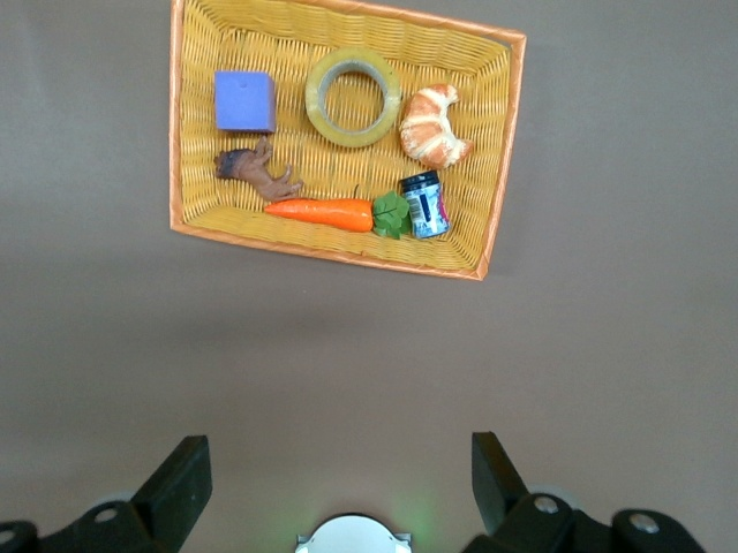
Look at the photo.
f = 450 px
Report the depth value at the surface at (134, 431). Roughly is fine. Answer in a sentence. The surface at (134, 431) sits 66 centimetres from the camera.
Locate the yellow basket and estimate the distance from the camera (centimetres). (345, 256), 54 centimetres
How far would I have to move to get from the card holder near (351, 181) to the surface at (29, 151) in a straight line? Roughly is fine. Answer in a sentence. No card holder in view, so I can't say.
